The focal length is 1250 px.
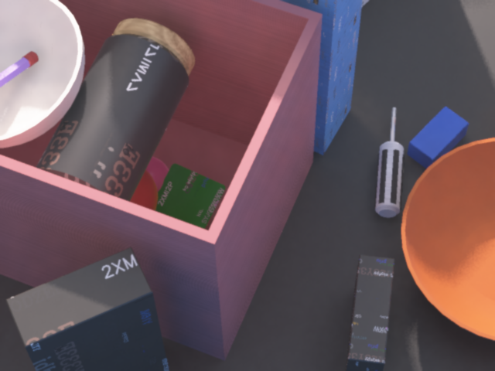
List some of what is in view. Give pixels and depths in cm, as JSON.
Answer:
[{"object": "box", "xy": [370, 314], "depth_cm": 96.4}, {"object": "screwdriver", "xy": [390, 175], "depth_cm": 107.4}]

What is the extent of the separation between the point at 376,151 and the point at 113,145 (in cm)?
29.0

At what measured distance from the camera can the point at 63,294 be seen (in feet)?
2.79

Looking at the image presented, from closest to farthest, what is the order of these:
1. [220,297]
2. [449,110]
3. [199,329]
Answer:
[220,297]
[199,329]
[449,110]

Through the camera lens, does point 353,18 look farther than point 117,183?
Yes

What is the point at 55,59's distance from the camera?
38.59 inches

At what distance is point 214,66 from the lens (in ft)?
3.35

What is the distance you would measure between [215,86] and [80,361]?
0.901 feet

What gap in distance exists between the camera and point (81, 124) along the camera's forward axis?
0.92 meters

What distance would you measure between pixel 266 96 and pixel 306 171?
9.5cm

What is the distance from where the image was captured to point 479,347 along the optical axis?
102.2cm

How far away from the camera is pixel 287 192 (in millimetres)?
1033

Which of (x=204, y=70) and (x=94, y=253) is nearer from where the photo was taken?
(x=94, y=253)

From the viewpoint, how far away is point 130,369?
94.8cm

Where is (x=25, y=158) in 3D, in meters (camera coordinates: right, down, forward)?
(-0.196, -0.024, 1.109)

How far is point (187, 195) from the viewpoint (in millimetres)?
1048

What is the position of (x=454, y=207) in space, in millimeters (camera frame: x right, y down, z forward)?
(176, 19, 1068)

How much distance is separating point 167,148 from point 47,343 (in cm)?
31.0
